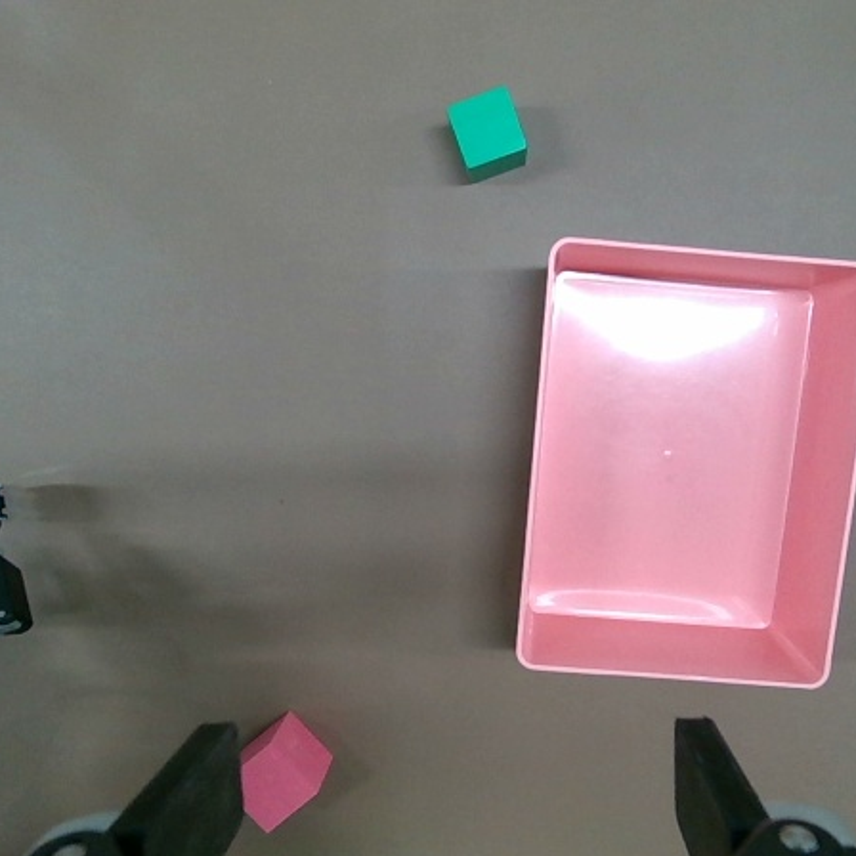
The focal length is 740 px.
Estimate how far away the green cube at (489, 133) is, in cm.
55.5
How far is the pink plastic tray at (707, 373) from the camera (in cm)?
59.0
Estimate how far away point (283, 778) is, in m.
0.628
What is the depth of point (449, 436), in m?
0.647
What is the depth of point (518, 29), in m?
0.598
